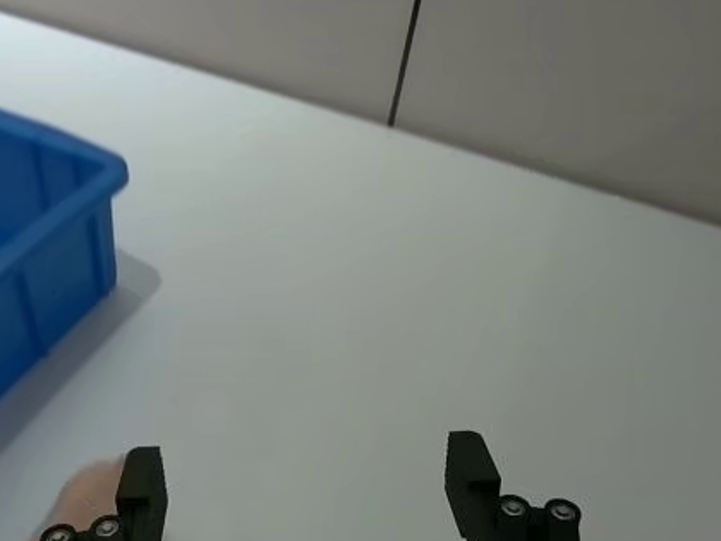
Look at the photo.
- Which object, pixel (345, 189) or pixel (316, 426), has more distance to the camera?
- Pixel (345, 189)
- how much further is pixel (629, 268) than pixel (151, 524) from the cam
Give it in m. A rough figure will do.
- Approximately 0.28 m
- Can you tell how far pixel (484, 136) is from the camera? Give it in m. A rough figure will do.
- Approximately 0.50 m
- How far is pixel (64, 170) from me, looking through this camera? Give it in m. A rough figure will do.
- Approximately 0.31 m
